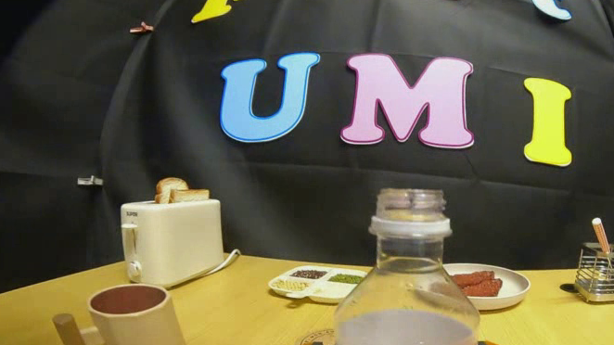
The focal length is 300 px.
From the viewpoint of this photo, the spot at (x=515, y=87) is 650 mm away.
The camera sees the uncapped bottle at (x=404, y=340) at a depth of 87 mm.
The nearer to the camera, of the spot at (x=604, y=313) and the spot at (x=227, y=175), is the spot at (x=604, y=313).
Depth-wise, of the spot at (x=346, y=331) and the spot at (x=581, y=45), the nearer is the spot at (x=346, y=331).
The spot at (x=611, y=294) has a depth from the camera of 247 mm.
